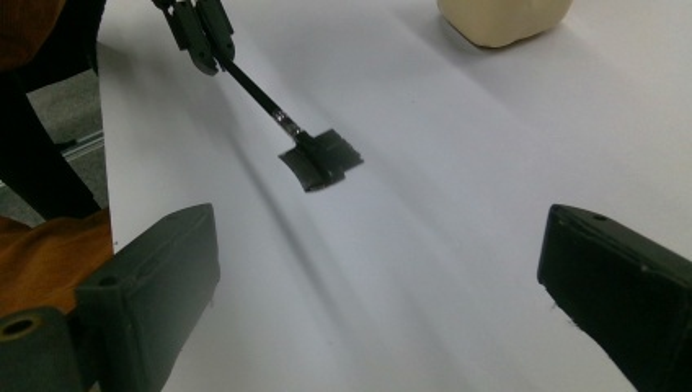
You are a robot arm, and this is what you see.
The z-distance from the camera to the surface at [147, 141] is 10.9 inches.
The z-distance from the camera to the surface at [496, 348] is 6.6 inches.
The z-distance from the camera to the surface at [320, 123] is 10.3 inches.
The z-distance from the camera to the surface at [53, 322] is 2.0 inches.
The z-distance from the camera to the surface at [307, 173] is 5.0 inches.
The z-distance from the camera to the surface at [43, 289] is 10.2 inches.
